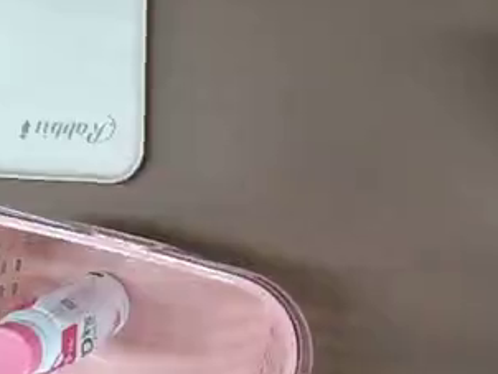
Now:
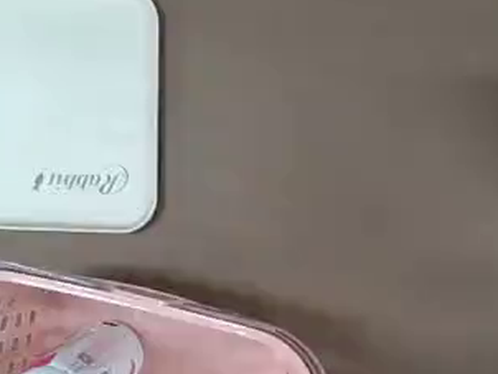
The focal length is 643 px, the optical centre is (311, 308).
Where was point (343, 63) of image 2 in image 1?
[334, 14]
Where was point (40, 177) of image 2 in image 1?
[26, 125]
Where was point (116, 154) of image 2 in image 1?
[103, 101]
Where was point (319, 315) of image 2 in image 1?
[305, 270]
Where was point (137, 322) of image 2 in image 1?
[124, 272]
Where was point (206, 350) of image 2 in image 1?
[192, 302]
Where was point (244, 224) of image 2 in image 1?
[232, 177]
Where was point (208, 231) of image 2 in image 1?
[195, 183]
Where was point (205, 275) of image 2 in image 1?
[192, 228]
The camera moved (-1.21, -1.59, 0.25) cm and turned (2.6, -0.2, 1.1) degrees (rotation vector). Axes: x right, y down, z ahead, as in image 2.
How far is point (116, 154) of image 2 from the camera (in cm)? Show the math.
In image 1: (103, 101)
Lens distortion: small
With the camera's turn undone = (103, 101) rotated by (-2.6, 0.2, -1.1) degrees = (105, 137)
Disparity in y = 137 − 154 = -17 px
Pixels from centre = 137 − 308 = -171 px
Depth = (focal length × move down − pixels from centre × move ahead) / disparity = (643 × (-1.59) − (-171) × 0.25) / (-17) = (-1022.37 − (-42.75)) / (-17) = -979.62 / (-17) = 57.6 cm
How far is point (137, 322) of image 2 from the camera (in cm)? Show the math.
In image 1: (124, 272)
Lens distortion: small
With the camera's turn undone = (124, 272) rotated by (-2.6, 0.2, -1.1) degrees = (126, 305)
Disparity in y = 305 − 322 = -17 px
Pixels from centre = 305 − 308 = -3 px
Depth = (focal length × move down − pixels from centre × move ahead) / disparity = (643 × (-1.59) − (-3) × 0.25) / (-17) = (-1022.37 − (-0.75)) / (-17) = -1021.62 / (-17) = 60.1 cm
